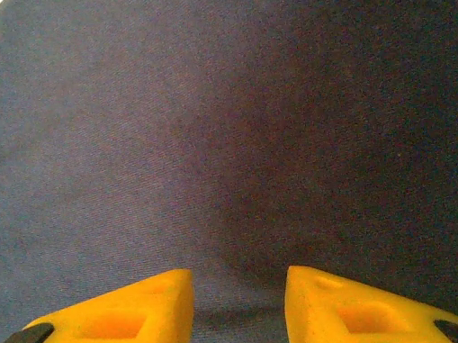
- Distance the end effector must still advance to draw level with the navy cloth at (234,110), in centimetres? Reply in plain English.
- Along where the gripper points, the separation between its tips and the navy cloth at (234,110) is 3.0 cm.
